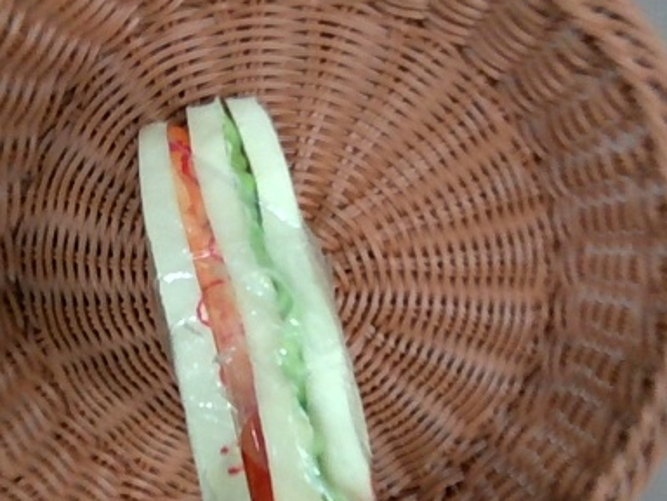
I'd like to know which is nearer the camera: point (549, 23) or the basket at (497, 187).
point (549, 23)

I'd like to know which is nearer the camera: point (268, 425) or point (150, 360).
point (268, 425)

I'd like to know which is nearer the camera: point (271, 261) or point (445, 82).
point (271, 261)

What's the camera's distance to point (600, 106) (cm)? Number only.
23.4

